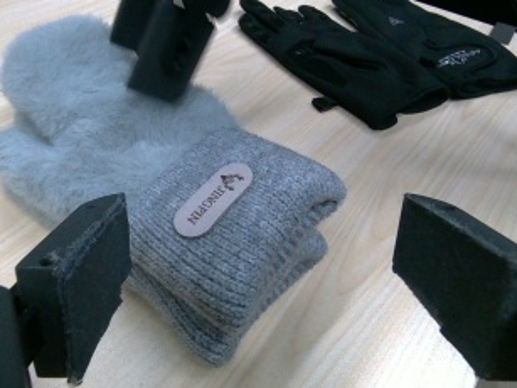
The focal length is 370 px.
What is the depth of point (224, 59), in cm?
32.9
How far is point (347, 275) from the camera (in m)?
0.193
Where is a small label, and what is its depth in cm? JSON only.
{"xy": [211, 199], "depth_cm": 14.5}
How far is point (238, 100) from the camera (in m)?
0.290
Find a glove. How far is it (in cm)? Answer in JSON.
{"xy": [462, 56], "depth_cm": 32.5}
